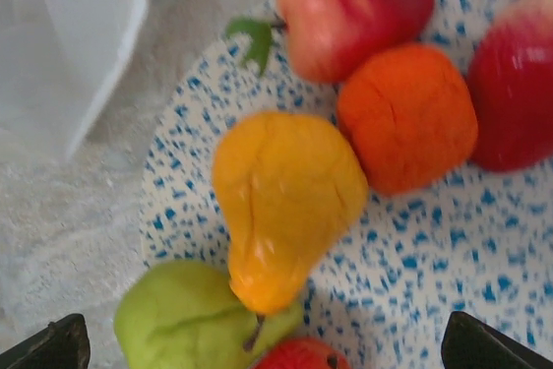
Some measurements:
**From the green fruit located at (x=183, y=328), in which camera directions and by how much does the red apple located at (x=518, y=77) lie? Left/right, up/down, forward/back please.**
Right by 13.0 cm, up by 10.0 cm and back by 1.4 cm

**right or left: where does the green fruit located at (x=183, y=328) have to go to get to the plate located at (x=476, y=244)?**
Right

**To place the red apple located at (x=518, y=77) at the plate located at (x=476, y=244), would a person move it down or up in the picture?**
Down

